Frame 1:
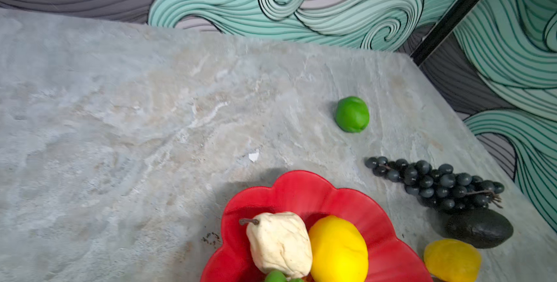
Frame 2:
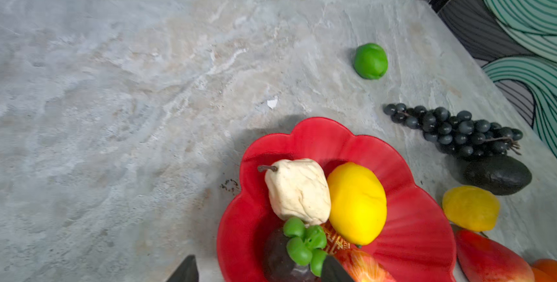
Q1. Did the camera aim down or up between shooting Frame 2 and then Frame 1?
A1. up

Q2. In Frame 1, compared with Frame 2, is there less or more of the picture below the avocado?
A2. less

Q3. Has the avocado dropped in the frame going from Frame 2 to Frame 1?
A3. yes

